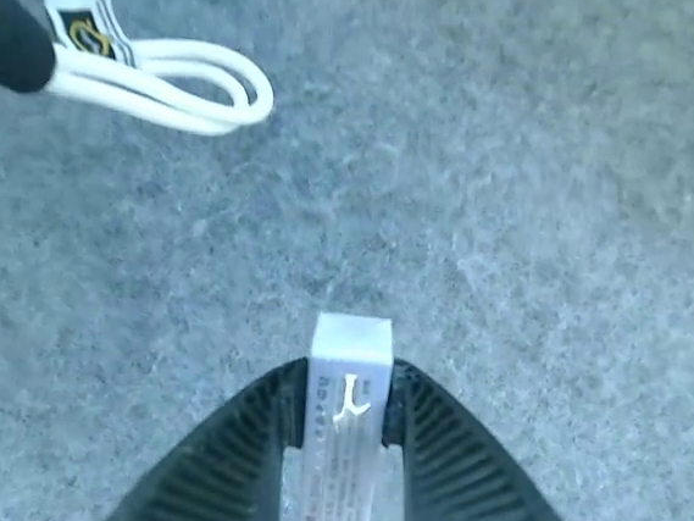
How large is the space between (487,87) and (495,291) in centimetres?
8.7

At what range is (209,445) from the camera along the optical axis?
0.096 m

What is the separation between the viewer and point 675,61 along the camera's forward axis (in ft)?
0.746

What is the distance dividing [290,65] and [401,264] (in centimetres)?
9.6

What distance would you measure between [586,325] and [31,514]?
0.835 feet

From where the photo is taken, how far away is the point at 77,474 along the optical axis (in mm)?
244

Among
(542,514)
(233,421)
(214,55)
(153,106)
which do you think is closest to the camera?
(542,514)

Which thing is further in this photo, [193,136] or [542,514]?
[193,136]

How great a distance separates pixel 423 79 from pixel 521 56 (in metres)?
0.042

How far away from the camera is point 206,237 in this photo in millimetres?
239

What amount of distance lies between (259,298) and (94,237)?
75 millimetres

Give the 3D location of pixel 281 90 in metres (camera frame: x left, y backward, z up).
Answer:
(0.028, -0.236, 0.072)

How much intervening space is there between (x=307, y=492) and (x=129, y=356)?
0.477 ft

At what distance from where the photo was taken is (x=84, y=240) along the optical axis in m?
0.243

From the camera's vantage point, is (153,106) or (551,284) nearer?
(153,106)

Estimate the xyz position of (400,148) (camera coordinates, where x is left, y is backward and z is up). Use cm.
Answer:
(-2.3, -23.4, 4.8)

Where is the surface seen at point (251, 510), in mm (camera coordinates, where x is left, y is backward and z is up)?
(14, -83, -38)

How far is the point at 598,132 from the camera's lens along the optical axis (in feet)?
0.754

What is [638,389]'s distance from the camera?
0.232 m

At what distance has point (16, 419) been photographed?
245 mm

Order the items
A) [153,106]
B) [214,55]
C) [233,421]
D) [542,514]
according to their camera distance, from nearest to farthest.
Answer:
[542,514] < [233,421] < [153,106] < [214,55]

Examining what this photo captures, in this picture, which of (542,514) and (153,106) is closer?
(542,514)

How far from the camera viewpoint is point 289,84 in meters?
0.236
